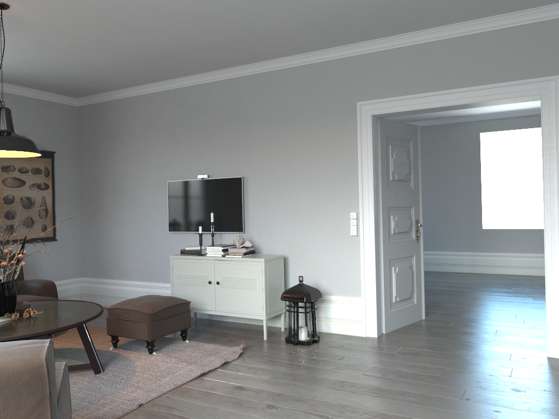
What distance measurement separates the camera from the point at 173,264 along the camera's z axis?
503 centimetres

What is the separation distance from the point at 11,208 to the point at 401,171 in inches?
174

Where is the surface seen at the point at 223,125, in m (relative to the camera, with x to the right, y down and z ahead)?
(-0.62, -0.90, 5.34)

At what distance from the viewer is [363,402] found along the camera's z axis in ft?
9.93

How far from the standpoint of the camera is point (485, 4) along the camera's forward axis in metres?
3.69

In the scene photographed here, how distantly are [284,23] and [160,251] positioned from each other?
312 cm

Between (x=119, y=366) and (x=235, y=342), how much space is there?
3.51 ft

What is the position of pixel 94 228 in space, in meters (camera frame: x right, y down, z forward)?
(-2.44, 0.29, 6.38)

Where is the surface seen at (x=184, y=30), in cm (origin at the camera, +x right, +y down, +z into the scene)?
(-80, -148, 408)

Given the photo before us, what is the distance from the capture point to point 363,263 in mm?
4522

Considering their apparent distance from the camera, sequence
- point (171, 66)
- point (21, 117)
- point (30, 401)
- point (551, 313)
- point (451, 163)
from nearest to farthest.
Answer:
point (30, 401)
point (551, 313)
point (171, 66)
point (21, 117)
point (451, 163)

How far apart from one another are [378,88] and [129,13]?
224 cm

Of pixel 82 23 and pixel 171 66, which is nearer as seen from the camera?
pixel 82 23

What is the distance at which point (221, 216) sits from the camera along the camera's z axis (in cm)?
532

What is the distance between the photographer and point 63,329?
10.3ft

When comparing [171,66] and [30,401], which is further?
[171,66]

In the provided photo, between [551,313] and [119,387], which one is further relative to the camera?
[551,313]

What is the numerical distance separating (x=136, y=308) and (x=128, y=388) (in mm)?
858

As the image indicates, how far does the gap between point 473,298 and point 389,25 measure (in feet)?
12.4

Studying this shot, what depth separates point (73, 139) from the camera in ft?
21.2

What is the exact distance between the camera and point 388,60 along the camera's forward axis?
4426 mm

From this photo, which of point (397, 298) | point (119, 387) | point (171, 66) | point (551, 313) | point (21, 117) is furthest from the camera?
point (21, 117)

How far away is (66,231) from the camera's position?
632 cm
